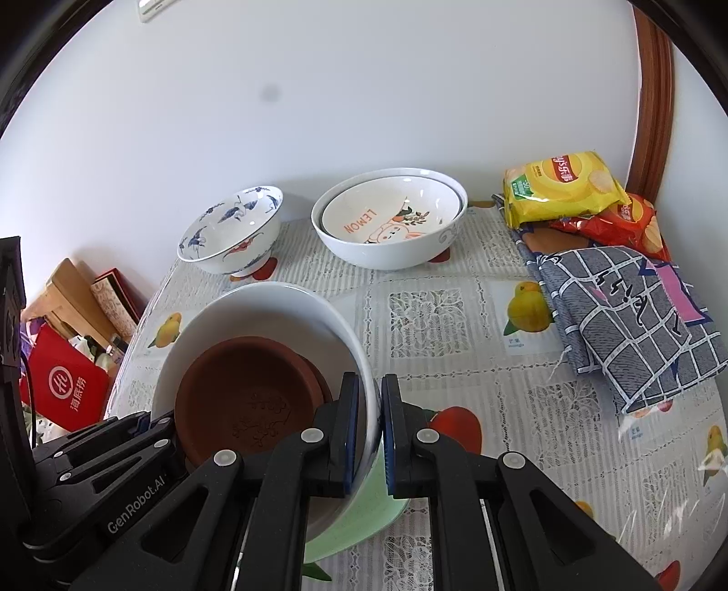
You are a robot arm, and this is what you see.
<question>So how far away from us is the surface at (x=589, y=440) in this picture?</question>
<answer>172 mm</answer>
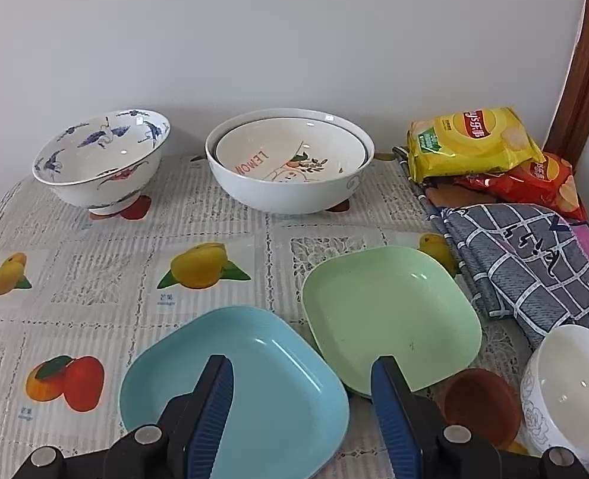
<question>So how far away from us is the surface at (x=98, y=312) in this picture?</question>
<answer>307 mm</answer>
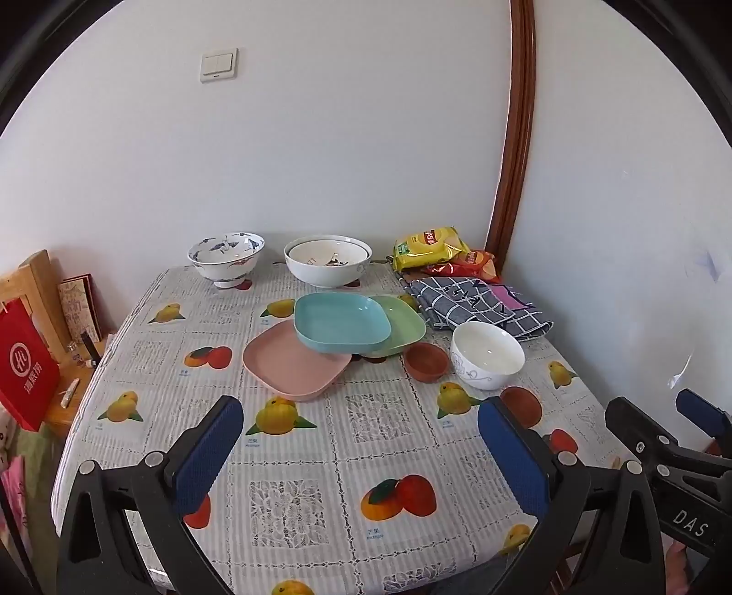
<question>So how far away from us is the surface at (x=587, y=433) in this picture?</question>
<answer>317 mm</answer>
